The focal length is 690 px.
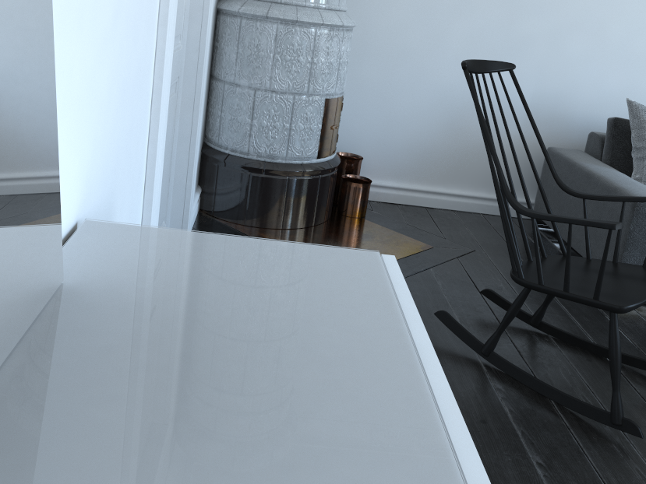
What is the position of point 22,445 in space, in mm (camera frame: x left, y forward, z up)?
(3749, 8904, -2520)

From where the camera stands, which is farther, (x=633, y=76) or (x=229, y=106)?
(x=633, y=76)

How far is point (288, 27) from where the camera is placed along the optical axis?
3.08 m

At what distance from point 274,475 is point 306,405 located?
949 millimetres

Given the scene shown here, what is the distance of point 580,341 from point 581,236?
3.04 ft

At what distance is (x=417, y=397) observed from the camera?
9.43 metres

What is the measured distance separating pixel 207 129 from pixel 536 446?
2162mm

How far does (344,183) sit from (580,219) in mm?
1785

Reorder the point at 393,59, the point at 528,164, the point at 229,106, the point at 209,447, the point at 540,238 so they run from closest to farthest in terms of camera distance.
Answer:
the point at 540,238 < the point at 229,106 < the point at 393,59 < the point at 528,164 < the point at 209,447

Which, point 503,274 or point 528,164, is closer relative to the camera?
point 503,274

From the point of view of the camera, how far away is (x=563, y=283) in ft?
7.52

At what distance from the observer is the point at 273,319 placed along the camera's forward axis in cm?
999

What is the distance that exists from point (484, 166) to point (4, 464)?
7.44m

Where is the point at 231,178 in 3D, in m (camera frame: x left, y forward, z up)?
(0.45, 3.34, 0.31)

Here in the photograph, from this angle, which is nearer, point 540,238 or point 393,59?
point 540,238

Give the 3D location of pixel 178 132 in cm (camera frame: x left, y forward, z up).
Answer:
(61, 283, 46)

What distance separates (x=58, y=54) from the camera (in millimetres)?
936

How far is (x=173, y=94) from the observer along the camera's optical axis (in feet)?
8.40

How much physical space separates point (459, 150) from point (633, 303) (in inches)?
82.0

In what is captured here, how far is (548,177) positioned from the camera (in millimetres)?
3871

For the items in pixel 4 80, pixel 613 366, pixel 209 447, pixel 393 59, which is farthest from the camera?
pixel 209 447

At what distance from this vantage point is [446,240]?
3621 mm

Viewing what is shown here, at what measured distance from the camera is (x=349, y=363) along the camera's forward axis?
9.74 metres
